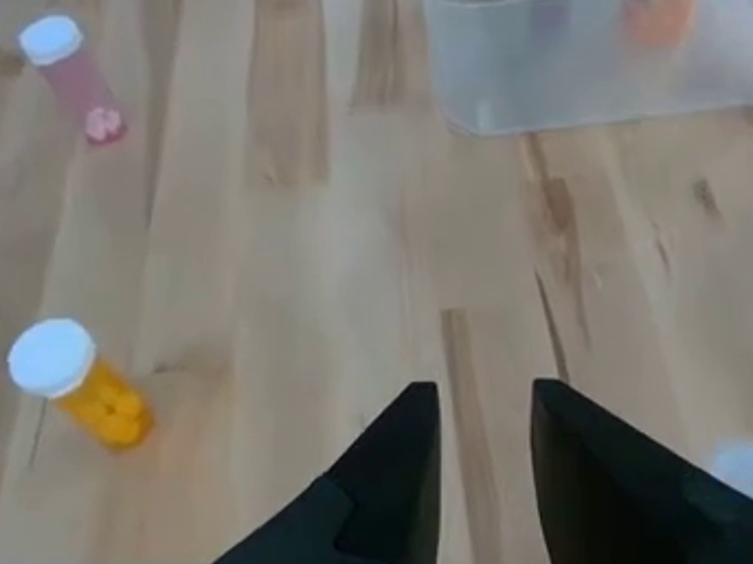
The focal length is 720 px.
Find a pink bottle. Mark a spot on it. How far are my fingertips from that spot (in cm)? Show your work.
Where the fingertips would meet: at (501, 423), depth ≈ 10.9 cm
Pink bottle: at (51, 38), depth ≈ 32.6 cm
Ahead = object depth - fingertip depth = 32.6 - 10.9 = 21.7 cm
Right of the fingertips ≈ -18.6 cm
Down from the fingertips ≈ -14.0 cm
Straight-line distance = √(ahead² + right² + down²) = √(21.7² + (-18.6)² + (-14.0)²) = 31.8 cm
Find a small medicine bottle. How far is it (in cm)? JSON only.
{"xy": [62, 369], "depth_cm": 22.8}
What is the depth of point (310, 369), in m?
0.290
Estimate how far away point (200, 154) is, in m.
0.362
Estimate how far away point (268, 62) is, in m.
0.398
